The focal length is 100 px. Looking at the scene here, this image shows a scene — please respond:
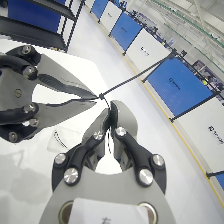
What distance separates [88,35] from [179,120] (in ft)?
12.04

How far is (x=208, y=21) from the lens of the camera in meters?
3.97

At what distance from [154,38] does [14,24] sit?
338.2 cm

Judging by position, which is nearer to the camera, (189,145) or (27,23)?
(27,23)

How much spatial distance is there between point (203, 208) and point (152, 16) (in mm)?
7187

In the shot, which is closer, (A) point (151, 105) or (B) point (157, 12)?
(A) point (151, 105)

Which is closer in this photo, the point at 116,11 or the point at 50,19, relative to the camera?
the point at 50,19

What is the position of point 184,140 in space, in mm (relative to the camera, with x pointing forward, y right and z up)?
(2549, 1818, -700)

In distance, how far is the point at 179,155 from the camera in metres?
2.06

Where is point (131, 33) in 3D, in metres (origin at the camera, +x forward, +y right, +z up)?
(3.448, 0.757, 2.803)

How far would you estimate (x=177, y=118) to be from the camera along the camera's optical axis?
2620 millimetres

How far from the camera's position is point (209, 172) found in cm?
220.0

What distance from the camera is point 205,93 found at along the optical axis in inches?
85.46

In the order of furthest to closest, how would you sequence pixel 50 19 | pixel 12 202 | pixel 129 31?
1. pixel 129 31
2. pixel 50 19
3. pixel 12 202

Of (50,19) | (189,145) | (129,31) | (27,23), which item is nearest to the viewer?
(27,23)

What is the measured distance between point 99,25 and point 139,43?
2456 mm

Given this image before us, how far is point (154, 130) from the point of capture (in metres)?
2.09

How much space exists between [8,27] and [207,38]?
671.6 cm

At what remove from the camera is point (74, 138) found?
1.292 feet

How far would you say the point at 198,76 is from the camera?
2.30 metres

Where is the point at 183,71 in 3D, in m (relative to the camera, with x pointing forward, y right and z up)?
(2.447, 1.774, 0.997)

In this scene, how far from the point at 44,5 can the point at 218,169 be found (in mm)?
3808

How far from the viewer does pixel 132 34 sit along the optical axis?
343.0cm
